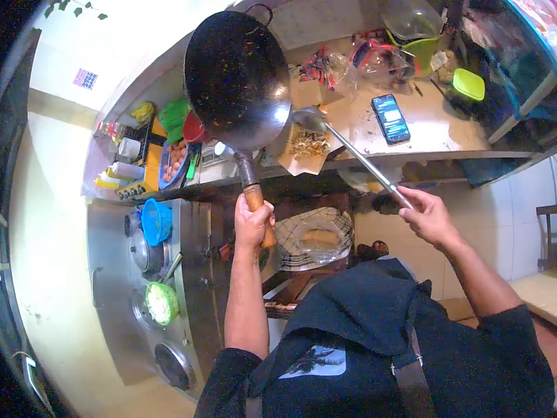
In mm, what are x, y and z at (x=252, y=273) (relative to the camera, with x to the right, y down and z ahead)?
(-55, 129, 420)

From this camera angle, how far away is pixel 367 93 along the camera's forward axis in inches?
23.44

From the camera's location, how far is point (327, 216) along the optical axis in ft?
3.17

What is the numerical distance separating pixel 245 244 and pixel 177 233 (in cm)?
72.2

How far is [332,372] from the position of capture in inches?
7.03

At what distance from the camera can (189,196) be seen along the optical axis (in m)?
1.04

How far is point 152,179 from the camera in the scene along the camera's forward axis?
96.7 cm

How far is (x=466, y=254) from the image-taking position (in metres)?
0.24

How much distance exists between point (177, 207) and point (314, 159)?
2.352ft

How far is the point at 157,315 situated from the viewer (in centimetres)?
90.2

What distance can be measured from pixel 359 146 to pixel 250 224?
0.41 metres

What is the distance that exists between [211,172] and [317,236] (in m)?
0.54

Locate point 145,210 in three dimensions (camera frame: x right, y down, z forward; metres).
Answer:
(-0.699, 0.006, 0.968)

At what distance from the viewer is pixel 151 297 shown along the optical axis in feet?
3.06

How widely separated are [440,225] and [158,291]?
1.17m

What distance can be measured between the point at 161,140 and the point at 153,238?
49.6 cm

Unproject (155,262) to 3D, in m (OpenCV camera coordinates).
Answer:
(-0.697, 0.293, 1.035)

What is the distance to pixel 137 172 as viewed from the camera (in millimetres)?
921
